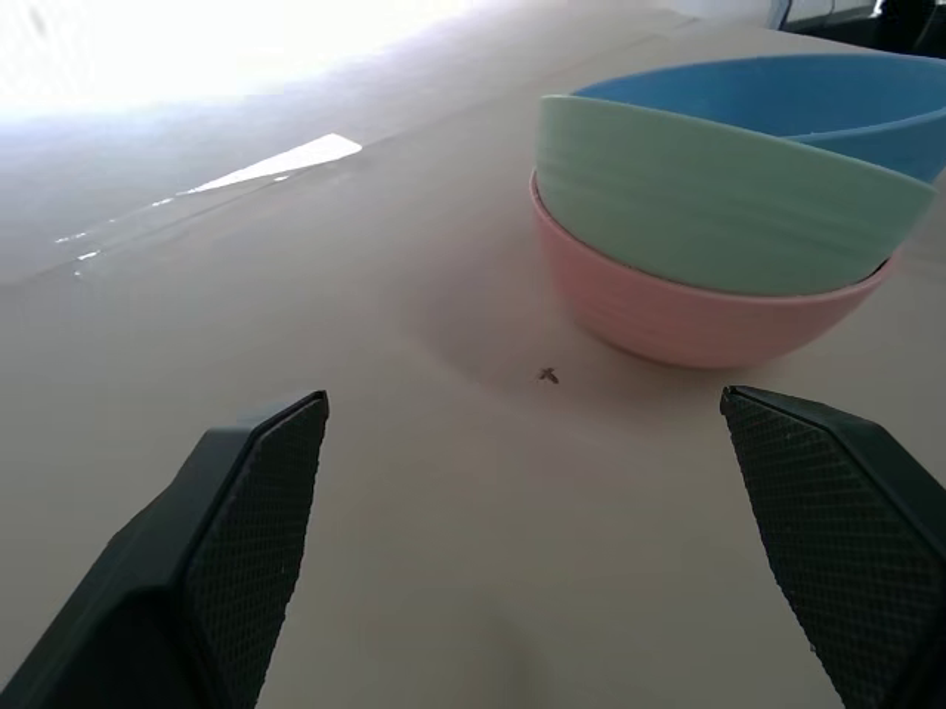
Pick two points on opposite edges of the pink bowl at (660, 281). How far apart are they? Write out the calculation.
Actual size ≈ 10.0 cm
Opposite edges: (543, 255), (838, 322)
Apparent size = sqrt((838 - 543)^2 + (322 - 255)^2) = 303 px
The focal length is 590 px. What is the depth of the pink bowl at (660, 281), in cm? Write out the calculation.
Distance from the camera = focal length * actual size / apparent size = 590 * 10.0 / 303 = 19.5 cm
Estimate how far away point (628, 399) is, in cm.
21.2
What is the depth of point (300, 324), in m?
0.244
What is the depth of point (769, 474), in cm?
8.8
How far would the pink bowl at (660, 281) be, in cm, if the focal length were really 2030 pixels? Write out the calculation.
Distance from the camera = focal length * actual size / apparent size = 2030 * 10.0 / 303 = 67.0 cm
